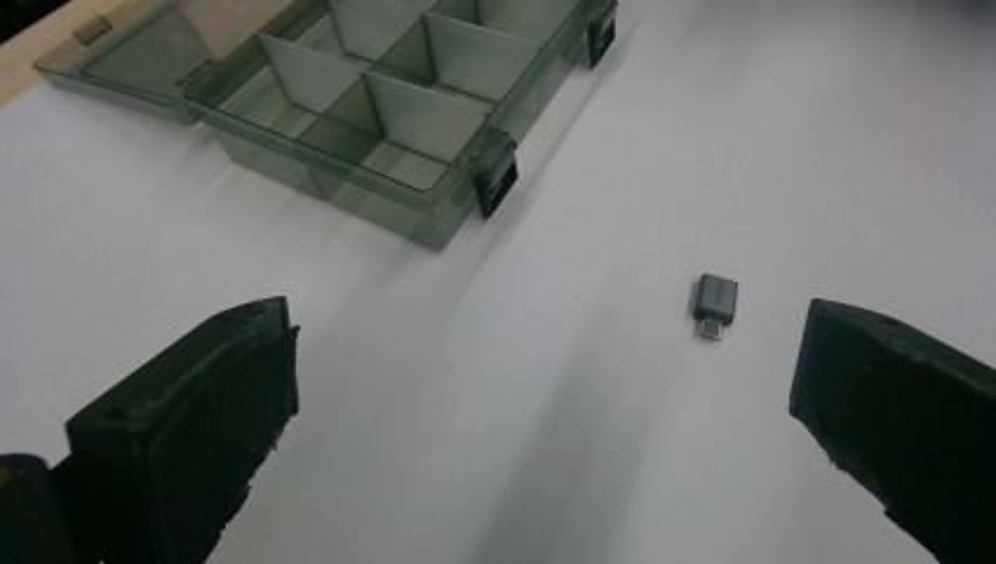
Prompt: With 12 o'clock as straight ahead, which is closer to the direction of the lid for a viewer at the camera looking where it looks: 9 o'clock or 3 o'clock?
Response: 9 o'clock

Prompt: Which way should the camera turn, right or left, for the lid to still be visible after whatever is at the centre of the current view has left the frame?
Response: left

